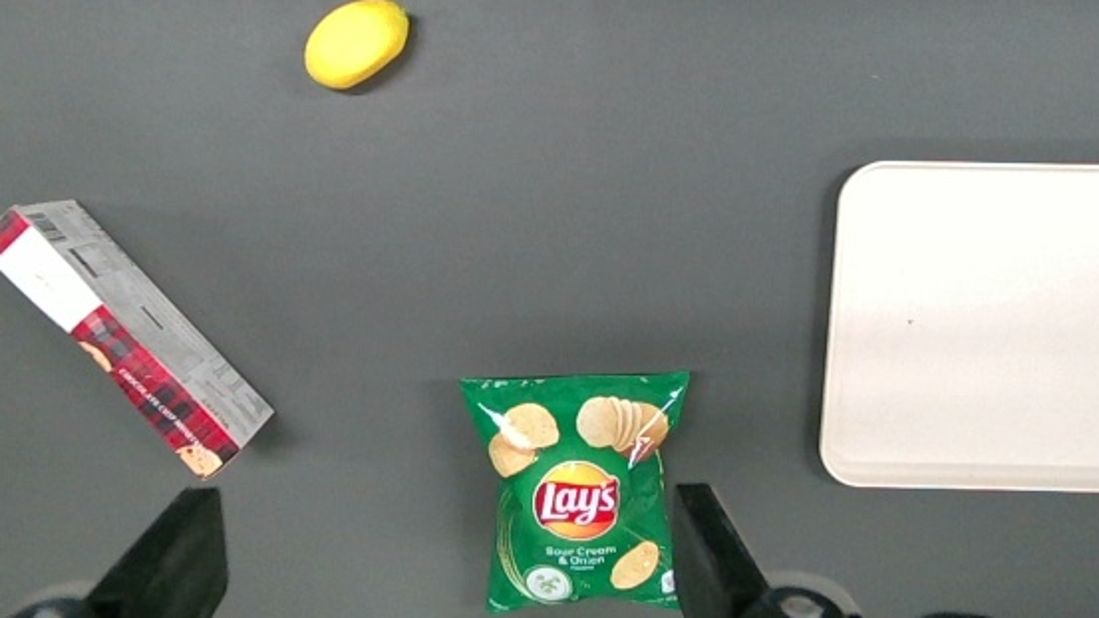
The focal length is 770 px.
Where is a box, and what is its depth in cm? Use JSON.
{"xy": [126, 334], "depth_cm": 53.6}
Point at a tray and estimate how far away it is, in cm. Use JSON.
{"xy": [990, 330], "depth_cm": 61.0}
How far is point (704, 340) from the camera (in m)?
0.619
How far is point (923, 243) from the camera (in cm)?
60.0
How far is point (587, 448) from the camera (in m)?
0.532
